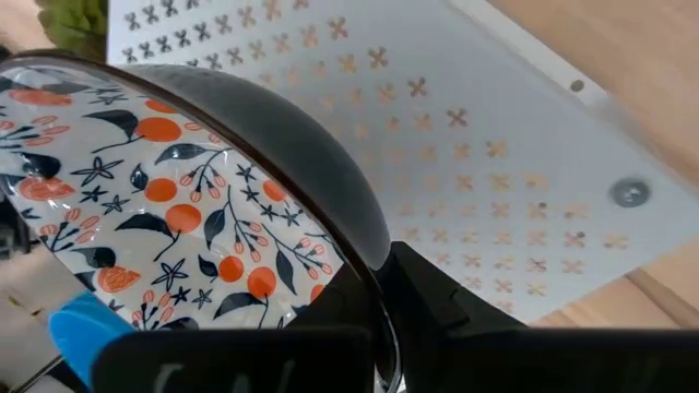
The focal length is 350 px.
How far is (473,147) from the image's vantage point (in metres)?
0.114

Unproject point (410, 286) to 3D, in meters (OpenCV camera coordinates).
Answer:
(0.013, 0.019, 0.078)

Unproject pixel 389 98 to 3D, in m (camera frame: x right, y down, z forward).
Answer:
(0.012, -0.034, 0.118)

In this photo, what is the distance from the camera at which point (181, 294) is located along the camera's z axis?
0.140 meters

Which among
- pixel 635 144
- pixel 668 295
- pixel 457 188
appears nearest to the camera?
pixel 635 144

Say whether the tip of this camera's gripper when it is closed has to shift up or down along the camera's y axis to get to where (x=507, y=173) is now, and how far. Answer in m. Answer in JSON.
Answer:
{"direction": "up", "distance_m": 0.028}

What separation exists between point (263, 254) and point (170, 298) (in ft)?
0.131

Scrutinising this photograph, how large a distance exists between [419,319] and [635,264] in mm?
85

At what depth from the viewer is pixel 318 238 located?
0.131 m

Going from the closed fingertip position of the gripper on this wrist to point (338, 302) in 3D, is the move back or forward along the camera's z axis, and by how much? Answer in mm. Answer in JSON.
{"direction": "back", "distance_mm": 42}

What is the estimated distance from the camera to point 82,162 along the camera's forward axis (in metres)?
0.124

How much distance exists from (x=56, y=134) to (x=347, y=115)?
3.82 inches

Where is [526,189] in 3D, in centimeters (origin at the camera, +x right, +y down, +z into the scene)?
(5.6, -0.3, 11.3)

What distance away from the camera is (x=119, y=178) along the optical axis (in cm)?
13.0

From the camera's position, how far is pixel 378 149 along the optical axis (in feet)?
0.421

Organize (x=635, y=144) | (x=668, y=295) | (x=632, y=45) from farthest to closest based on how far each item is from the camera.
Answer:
1. (x=668, y=295)
2. (x=632, y=45)
3. (x=635, y=144)

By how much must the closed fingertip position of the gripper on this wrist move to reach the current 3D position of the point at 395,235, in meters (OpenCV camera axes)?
(0.007, -0.005, 0.034)

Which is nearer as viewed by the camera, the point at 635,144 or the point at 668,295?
the point at 635,144

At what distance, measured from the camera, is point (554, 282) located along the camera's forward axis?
4.91 inches

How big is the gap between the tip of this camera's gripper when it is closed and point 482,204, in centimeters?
4.1

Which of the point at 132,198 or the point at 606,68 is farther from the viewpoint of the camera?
the point at 606,68

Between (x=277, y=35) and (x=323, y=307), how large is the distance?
0.099m

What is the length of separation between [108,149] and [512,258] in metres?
0.148

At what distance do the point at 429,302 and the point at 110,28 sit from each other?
0.566 ft

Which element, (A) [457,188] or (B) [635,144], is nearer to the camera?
(B) [635,144]

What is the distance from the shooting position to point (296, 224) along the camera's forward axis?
134 millimetres

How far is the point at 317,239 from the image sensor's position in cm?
13.2
